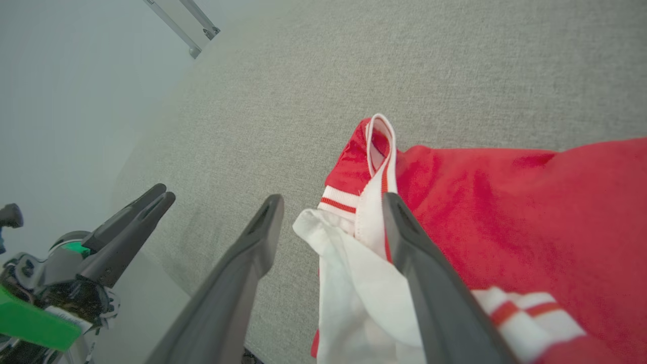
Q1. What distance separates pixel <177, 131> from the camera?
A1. Roughly 38.8 centimeters.

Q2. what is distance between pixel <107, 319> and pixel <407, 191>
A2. Around 24.2 centimeters.

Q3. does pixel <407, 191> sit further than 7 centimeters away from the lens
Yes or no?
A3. Yes.

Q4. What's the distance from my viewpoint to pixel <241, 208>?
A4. It's roughly 24.4 centimeters from the lens.

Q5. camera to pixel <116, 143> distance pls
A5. 85.1 centimeters.

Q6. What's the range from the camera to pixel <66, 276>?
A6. It's roughly 16.5 centimeters from the lens.

